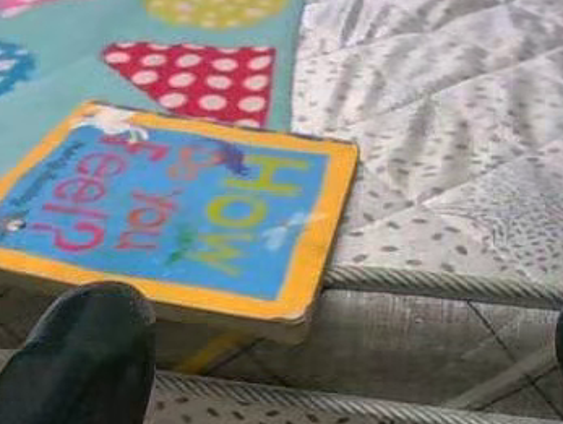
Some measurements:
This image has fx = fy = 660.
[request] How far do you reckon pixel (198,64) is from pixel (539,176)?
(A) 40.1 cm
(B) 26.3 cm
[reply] B
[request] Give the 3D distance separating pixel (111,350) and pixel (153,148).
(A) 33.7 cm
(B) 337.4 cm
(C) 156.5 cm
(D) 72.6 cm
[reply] A
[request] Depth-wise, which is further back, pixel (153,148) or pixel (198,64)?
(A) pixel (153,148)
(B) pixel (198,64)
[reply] B
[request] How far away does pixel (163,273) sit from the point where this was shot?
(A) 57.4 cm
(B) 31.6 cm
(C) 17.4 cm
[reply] B
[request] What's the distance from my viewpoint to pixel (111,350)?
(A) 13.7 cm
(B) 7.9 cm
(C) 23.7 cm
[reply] B
